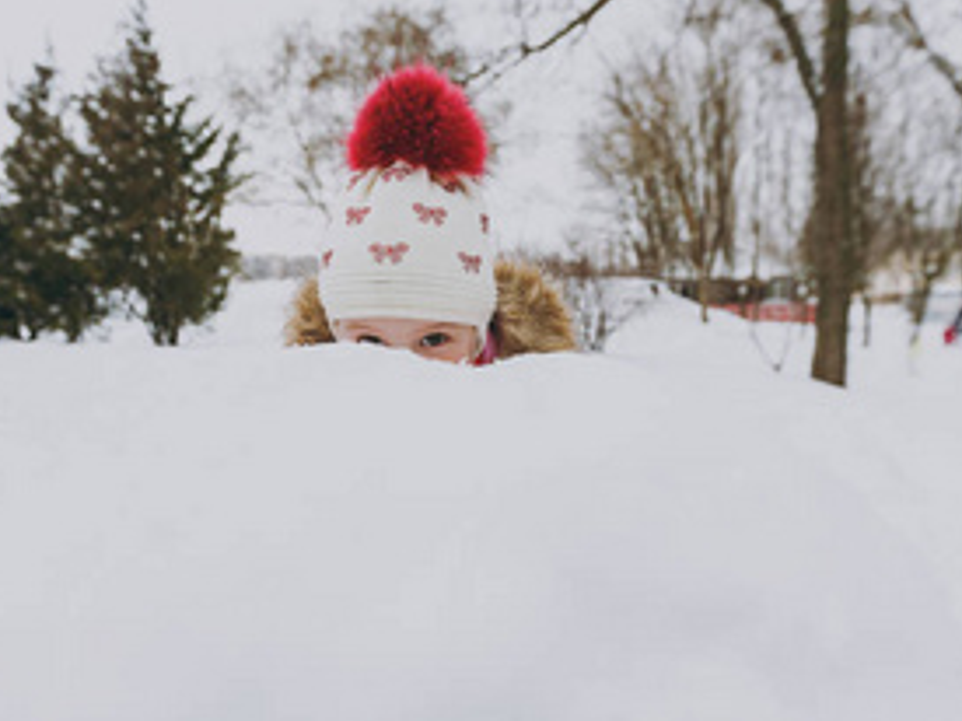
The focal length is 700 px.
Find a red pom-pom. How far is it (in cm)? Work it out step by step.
Location: (418, 127)
Endpoints: (358, 120), (484, 134)
Size in pixels = √((484 - 358)² + (134 - 120)²) = 127 px
Actual size ≈ 14.8 cm
Depth = focal length · actual size / size in pixels = 700 · 14.8 / 127 = 81.6 cm
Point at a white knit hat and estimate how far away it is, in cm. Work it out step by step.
Location: (414, 211)
Endpoints: (404, 316), (421, 68)
Size in pixels = √((421 - 404)² + (316 - 68)²) = 249 px
Actual size ≈ 28.7 cm
Depth = focal length · actual size / size in pixels = 700 · 28.7 / 249 = 80.7 cm
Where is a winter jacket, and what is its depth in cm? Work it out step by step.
Location: (512, 316)
Endpoints: (292, 316), (564, 313)
Size in pixels = √((564 - 292)² + (316 - 313)²) = 272 px
Actual size ≈ 37.3 cm
Depth = focal length · actual size / size in pixels = 700 · 37.3 / 272 = 96.0 cm
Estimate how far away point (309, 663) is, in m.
0.366
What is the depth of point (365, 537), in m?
0.400
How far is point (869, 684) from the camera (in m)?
0.389
